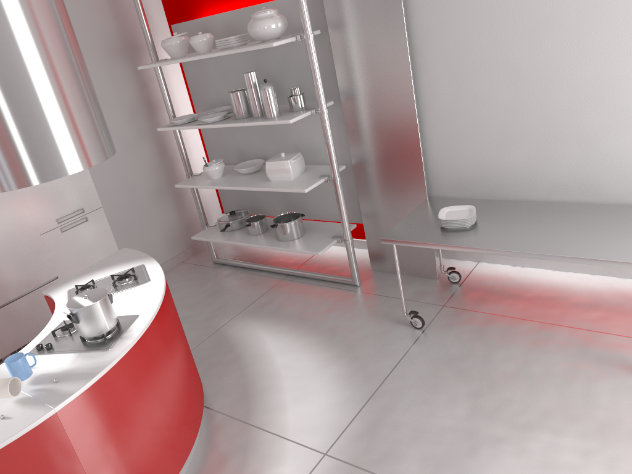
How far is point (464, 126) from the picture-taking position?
3.65 meters

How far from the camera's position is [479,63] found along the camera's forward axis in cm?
342

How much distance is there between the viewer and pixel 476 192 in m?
3.81

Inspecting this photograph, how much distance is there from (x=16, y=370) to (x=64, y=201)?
2563 mm

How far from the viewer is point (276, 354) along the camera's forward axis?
375 cm

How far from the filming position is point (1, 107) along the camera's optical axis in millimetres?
2201

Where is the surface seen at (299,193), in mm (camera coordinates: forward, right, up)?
(4799, -149, 381)

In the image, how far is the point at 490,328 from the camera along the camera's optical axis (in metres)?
3.54

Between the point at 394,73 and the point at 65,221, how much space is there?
2.96m

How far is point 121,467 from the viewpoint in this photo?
2433 mm

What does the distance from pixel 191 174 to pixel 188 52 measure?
1.08 meters

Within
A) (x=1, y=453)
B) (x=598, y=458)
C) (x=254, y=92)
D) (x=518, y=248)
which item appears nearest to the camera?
(x=1, y=453)

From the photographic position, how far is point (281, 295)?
4.52 m

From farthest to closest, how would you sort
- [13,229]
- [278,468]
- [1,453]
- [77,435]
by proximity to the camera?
[13,229], [278,468], [77,435], [1,453]

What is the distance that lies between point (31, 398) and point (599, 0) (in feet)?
11.0

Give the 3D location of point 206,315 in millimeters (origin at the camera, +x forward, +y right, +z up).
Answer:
(4461, -893, -641)

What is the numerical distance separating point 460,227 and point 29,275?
3375 millimetres

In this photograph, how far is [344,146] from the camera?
4299mm

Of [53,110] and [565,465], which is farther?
[565,465]

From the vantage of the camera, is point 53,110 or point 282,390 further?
point 282,390

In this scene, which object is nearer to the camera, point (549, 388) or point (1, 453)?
point (1, 453)

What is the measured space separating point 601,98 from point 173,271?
3.99 m

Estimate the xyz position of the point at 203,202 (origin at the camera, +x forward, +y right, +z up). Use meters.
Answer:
(5.80, -1.19, 0.36)
